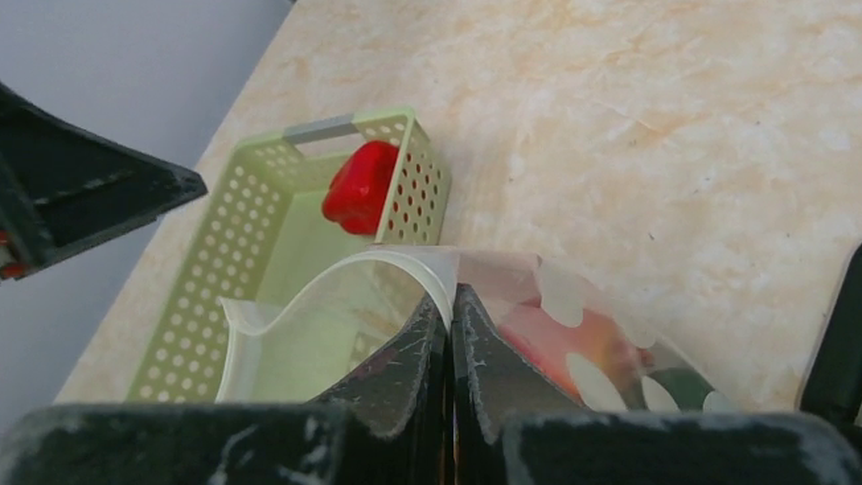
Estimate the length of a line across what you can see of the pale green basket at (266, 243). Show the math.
Real size ≈ 26.5 cm
Opposite edges: (158, 319), (423, 133)
Size in pixels = √((423 - 158)² + (319 - 133)²) = 324 px
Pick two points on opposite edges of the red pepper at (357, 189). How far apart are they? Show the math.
Real size ≈ 7.8 cm
Opposite edges: (345, 230), (373, 141)
Size in pixels = √((373 - 345)² + (230 - 141)²) = 93 px
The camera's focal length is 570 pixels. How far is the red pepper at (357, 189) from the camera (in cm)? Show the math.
Depth = focal length × real size / size in pixels = 570 × 7.8 / 93 = 47.8 cm
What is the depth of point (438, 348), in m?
0.103
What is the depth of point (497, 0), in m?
0.607
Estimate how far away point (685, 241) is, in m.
0.381
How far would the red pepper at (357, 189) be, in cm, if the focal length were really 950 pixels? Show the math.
Depth = focal length × real size / size in pixels = 950 × 7.8 / 93 = 79.7 cm
